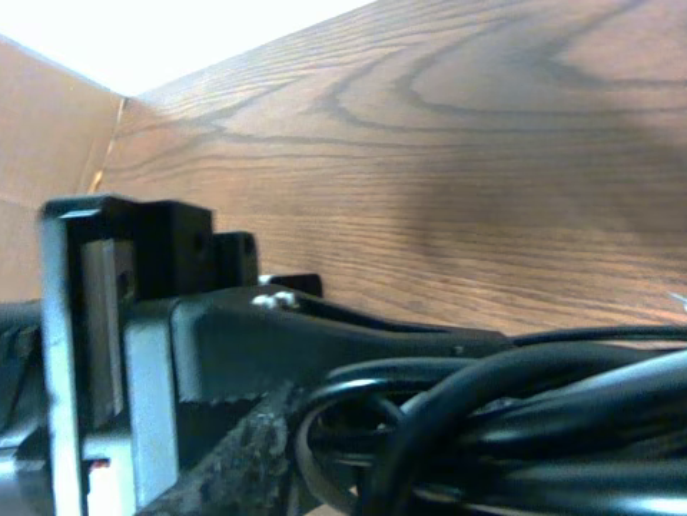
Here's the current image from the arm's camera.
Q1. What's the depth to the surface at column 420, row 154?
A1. 33.9 cm

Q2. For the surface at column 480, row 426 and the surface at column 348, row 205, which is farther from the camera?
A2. The surface at column 348, row 205

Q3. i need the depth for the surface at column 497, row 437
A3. 7.0 cm

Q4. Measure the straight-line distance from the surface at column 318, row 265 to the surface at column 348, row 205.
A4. 5.4 cm

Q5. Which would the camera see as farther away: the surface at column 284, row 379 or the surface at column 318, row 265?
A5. The surface at column 318, row 265

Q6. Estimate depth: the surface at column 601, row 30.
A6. 26.7 cm

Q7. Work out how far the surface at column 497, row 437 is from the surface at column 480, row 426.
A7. 0.8 cm

